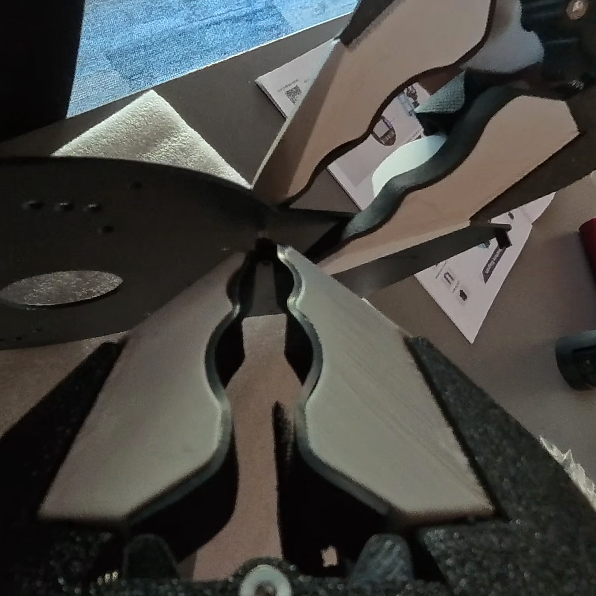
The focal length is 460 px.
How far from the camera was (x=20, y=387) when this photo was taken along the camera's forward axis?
20.9 centimetres

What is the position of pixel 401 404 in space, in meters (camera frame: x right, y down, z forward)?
(0.017, 0.019, 0.082)

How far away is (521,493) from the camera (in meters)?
0.07

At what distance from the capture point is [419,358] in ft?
0.30

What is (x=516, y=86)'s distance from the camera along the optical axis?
14.9cm

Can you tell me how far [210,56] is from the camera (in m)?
1.86

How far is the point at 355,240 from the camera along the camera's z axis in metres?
0.15

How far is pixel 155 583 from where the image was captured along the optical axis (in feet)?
0.17

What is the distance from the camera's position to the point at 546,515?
6.6 centimetres

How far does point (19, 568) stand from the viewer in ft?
0.18
